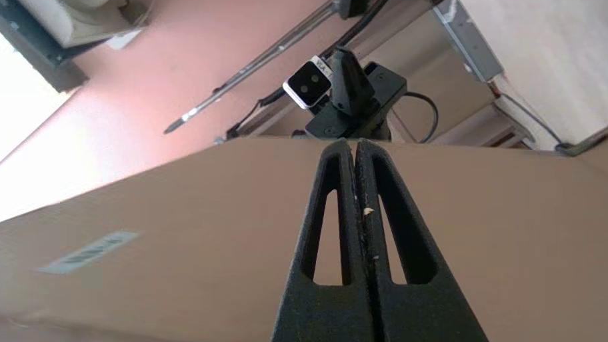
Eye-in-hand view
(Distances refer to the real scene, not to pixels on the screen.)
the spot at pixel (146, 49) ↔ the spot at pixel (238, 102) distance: 1.1 ft
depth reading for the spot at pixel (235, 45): 4.5 ft
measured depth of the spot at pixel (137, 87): 4.7 ft
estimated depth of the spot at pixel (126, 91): 4.7 ft
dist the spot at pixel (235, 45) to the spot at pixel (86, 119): 2.0 ft
